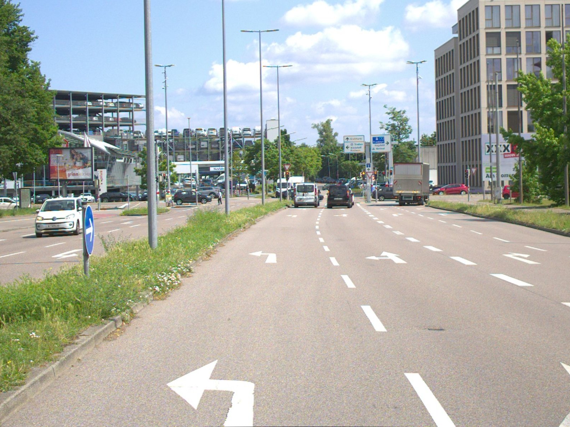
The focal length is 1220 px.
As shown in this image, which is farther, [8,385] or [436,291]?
[436,291]

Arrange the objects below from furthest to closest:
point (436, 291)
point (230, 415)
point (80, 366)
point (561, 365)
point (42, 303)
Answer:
point (436, 291), point (42, 303), point (561, 365), point (80, 366), point (230, 415)

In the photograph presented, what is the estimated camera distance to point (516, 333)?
13.5m

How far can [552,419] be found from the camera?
8405mm

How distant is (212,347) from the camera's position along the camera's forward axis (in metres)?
12.1

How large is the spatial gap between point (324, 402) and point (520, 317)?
22.4 ft

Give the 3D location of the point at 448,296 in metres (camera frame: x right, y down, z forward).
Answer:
(2.44, 1.23, 18.23)

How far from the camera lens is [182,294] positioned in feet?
60.4

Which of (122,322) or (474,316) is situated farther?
(474,316)

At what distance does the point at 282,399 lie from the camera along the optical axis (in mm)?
9113

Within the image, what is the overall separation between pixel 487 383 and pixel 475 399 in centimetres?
78

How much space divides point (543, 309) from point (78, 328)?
6.96 m

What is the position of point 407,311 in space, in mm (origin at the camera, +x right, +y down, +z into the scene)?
(1601, 1273, 15925)

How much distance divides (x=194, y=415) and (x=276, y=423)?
613 millimetres

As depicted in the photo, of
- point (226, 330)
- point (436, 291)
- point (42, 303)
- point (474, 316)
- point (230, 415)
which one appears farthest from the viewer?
point (436, 291)

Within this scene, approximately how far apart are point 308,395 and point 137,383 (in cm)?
145

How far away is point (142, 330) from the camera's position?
13.4 meters

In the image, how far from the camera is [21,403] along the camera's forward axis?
8.25 metres

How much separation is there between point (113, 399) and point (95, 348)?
2.10m

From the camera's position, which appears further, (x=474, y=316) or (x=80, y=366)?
(x=474, y=316)

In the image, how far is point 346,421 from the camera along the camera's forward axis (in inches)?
328

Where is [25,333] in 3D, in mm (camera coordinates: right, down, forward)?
(-2493, 1151, 11762)

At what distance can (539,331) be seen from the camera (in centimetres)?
1382
